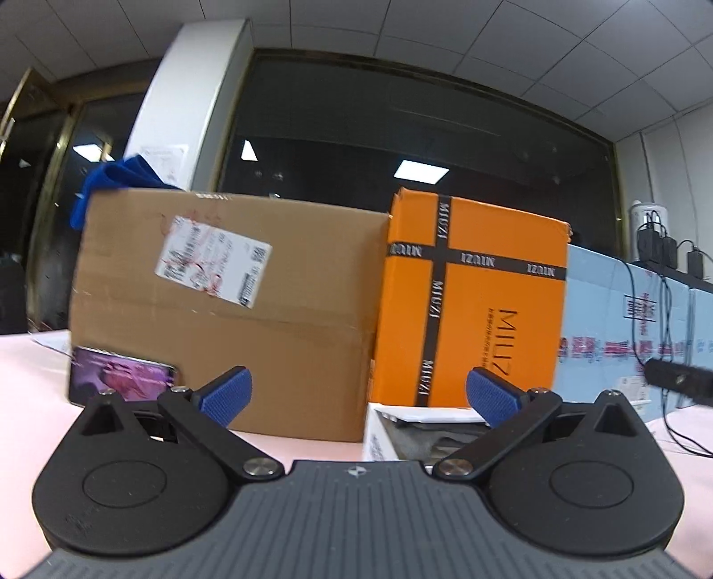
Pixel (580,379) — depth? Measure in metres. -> 0.381 metres
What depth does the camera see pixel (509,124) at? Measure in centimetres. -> 241.9 centimetres
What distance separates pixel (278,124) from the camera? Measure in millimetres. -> 2621 millimetres
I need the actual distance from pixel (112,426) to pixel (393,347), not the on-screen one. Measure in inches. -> 10.6 inches
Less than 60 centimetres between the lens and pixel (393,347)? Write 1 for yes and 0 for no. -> 1
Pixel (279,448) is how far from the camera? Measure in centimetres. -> 34.3 centimetres
